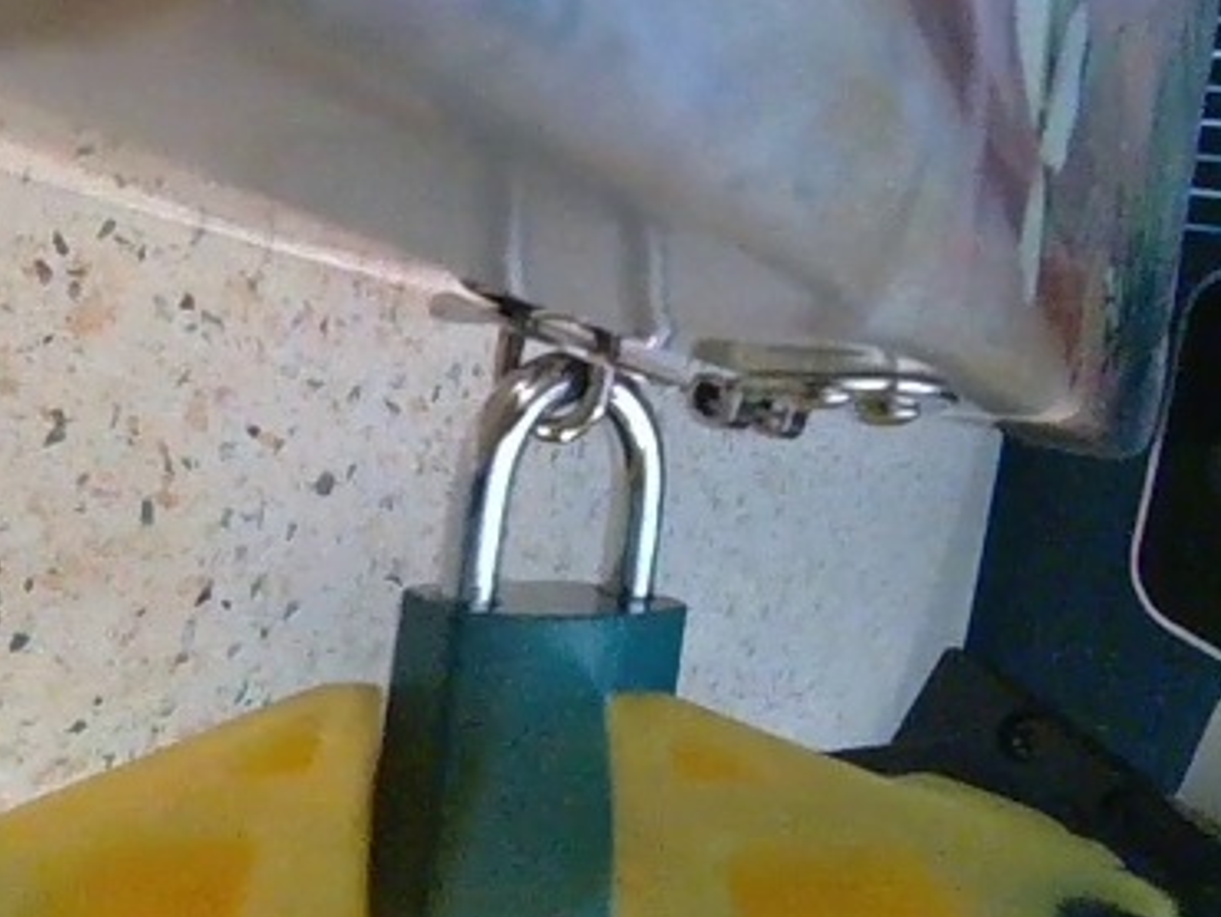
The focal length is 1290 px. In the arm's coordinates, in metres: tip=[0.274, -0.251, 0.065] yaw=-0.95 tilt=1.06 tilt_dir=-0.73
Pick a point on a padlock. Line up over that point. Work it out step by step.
Padlock: at (503, 773)
Going straight down, the gripper lands at: (502, 753)
Error right in the image ≈ -0.005 m
Error up in the image ≈ 0.002 m
Image right, in the arm's axes = (cos(yaw), sin(yaw)) = (cos(-0.95), sin(-0.95)) = (0.582, -0.813)
Image up, in the arm's axes = (-sin(yaw), cos(yaw)) = (0.813, 0.582)
Move = error right × image right + error up × image up = -0.005 × (0.582, -0.813) + 0.002 × (0.813, 0.582) = (-0.001, 0.005) m
New position = tip + move = (0.274, -0.251) + (-0.001, 0.005) = (0.273, -0.246) m
Length of the move = √((-0.001)² + 0.005²) = 0.005 m
Lined up before moving (within 0.02 m)? 0.005 < 0.02, so yes
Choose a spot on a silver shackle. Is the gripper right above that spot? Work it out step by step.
Silver shackle: at (552, 483)
Going straight down, the gripper lands at: (502, 753)
Error right in the image ≈ 0.108 m
Error up in the image ≈ -0.034 m (measured in the arm's xy plane; from this camera angle, the point appears above the landing spot)
Image right, in the arm's axes = (cos(yaw), sin(yaw)) = (cos(-0.95), sin(-0.95)) = (0.582, -0.813)
Image up, in the arm's axes = (-sin(yaw), cos(yaw)) = (0.813, 0.582)
Move = error right × image right + error up × image up = 0.108 × (0.582, -0.813) + (-0.034) × (0.813, 0.582) = (0.035, -0.108) m
New position = tip + move = (0.274, -0.251) + (0.035, -0.108) = (0.309, -0.359) m
Length of the move = √(0.035² + (-0.108)²) = 0.114 m
Lined up (within 0.02 m)? 0.114 ≥ 0.02, so no
